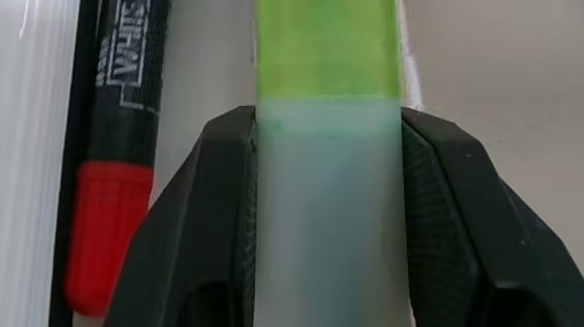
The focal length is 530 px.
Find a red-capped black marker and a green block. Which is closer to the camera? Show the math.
Red-capped black marker: pixel (117, 172), depth: about 13.6 cm
Green block: pixel (325, 3), depth: about 9.3 cm
Depths: 9.3 < 13.6
Answer: green block
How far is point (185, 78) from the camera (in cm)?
16.7
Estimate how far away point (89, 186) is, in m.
0.13
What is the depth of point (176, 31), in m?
0.17
